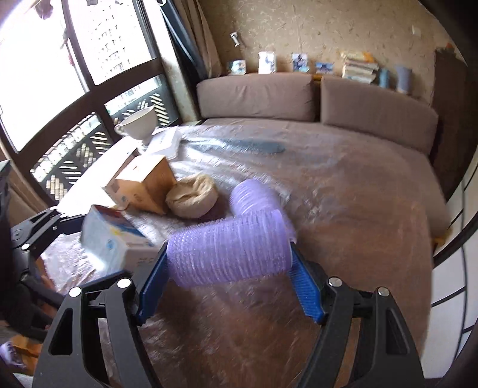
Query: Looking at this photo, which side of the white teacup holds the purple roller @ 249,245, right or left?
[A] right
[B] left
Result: [A] right
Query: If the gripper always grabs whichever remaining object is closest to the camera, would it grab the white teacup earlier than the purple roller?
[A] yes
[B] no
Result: [B] no
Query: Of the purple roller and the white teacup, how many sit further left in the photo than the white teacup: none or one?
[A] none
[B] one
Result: [A] none
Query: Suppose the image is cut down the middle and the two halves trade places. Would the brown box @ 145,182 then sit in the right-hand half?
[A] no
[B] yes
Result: [B] yes
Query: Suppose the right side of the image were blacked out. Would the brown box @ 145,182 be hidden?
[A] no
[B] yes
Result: [A] no
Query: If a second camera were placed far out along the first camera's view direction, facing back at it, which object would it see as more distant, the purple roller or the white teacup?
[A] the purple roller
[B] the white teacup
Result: [A] the purple roller
